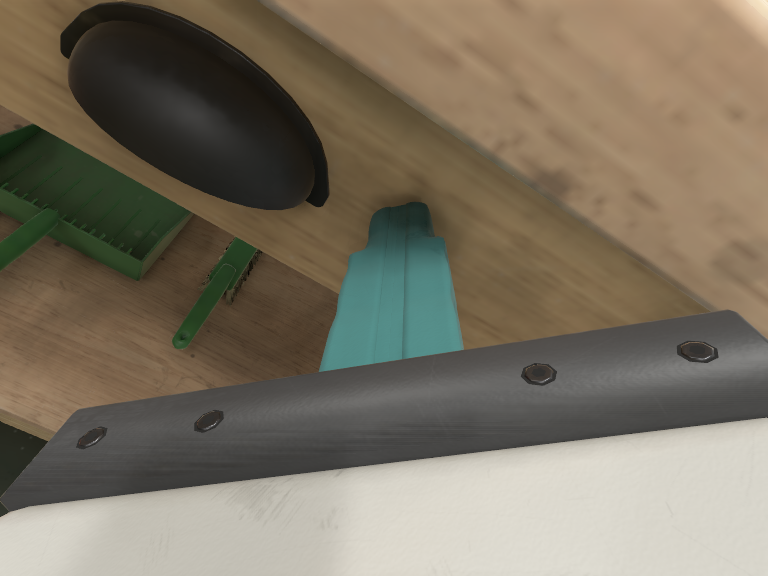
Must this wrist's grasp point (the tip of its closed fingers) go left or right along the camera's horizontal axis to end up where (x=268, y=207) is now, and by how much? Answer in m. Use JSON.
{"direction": "left", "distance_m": 0.050}

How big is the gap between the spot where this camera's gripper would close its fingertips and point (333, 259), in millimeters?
42

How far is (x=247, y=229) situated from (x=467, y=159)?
4.04 inches

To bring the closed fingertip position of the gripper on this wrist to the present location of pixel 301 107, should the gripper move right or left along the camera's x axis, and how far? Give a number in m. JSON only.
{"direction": "left", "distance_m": 0.036}

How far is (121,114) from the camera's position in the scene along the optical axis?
151 mm

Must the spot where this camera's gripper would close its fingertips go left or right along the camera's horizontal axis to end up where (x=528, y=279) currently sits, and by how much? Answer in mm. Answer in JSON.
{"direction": "right", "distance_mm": 50}

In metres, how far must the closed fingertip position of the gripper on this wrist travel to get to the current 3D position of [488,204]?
0.033

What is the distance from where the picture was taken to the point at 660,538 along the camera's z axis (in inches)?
1.73

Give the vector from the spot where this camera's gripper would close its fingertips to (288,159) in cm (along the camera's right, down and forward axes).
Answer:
(-4.1, -2.3, -2.0)

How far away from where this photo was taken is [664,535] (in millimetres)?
44

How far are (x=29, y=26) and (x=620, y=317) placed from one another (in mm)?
243

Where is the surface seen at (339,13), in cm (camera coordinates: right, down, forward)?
(-0.9, -5.3, 9.3)

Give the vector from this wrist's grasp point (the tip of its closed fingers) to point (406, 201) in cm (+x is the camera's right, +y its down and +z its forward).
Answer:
(0.0, -1.2, -0.5)

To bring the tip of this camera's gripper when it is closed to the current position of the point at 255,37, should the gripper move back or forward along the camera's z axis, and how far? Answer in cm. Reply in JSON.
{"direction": "back", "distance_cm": 3.6}

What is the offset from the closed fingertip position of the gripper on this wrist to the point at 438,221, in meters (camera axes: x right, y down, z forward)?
(0.013, -0.005, -0.001)

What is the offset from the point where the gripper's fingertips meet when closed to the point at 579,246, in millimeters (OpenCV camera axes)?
(64, 6, -8)

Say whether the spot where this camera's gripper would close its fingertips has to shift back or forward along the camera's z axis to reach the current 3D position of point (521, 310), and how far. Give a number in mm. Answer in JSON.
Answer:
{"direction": "forward", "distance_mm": 22}

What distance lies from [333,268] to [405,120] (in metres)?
0.081

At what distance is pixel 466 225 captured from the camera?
18.1 cm

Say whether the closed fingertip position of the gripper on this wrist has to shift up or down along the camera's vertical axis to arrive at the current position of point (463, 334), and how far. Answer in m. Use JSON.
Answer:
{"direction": "down", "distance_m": 0.043}
